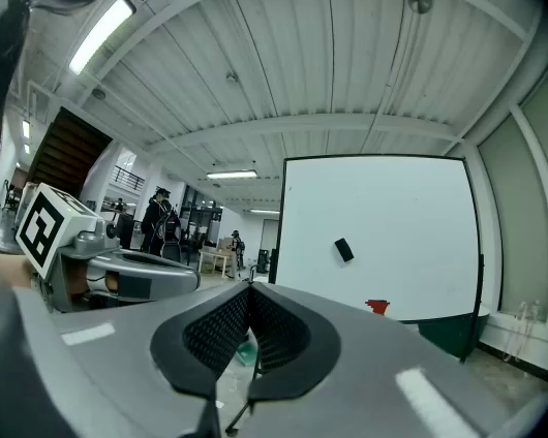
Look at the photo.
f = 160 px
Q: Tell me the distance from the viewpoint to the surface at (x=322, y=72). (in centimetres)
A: The camera is 119.9 cm from the surface at (x=322, y=72).
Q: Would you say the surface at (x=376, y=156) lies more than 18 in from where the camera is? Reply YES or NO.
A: YES
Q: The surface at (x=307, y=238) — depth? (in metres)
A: I'd estimate 0.793 m.
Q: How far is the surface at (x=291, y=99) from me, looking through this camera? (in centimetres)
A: 158.8 cm or so.
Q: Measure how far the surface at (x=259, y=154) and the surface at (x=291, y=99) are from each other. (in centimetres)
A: Somewhere around 131.7 cm.
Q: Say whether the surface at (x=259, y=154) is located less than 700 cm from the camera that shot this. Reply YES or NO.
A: YES
